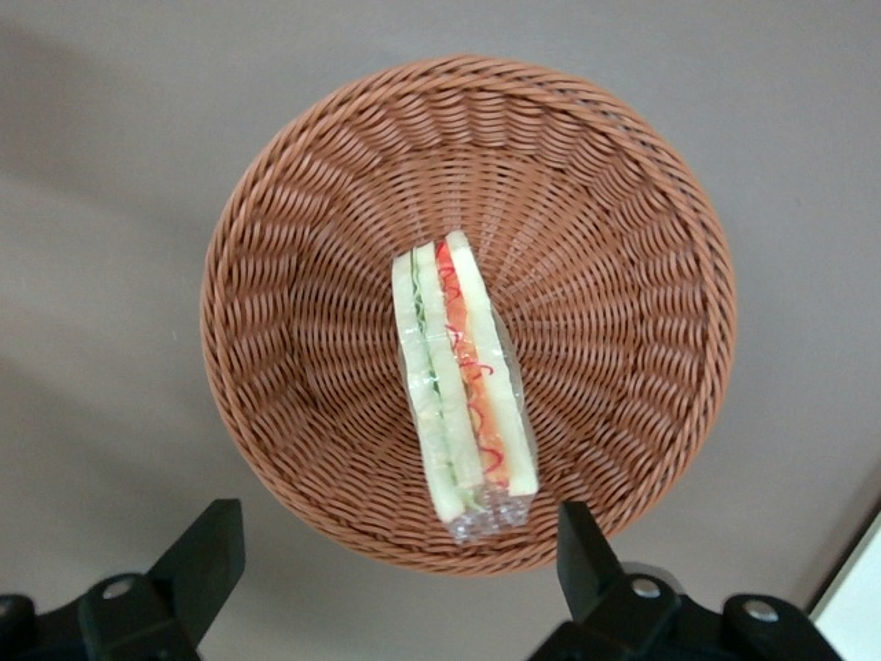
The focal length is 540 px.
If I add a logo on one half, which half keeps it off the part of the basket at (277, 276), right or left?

Right.

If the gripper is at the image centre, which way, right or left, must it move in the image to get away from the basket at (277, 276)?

Right.

